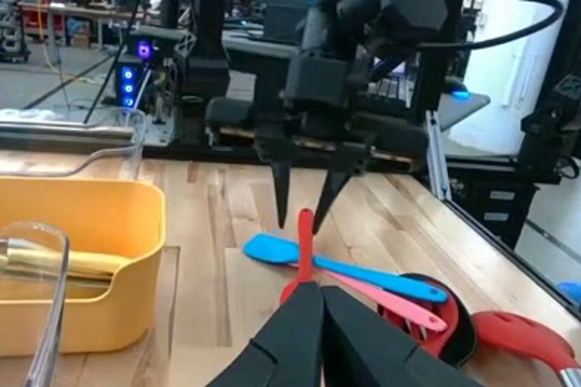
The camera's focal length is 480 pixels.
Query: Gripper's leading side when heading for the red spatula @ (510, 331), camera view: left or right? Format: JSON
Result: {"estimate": "right"}
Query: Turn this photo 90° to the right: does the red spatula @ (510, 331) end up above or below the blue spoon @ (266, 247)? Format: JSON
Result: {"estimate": "below"}
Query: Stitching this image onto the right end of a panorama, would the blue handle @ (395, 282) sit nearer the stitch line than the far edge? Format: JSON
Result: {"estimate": "no"}
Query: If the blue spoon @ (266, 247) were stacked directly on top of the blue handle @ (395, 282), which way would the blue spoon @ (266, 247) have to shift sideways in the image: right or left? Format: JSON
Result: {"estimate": "right"}
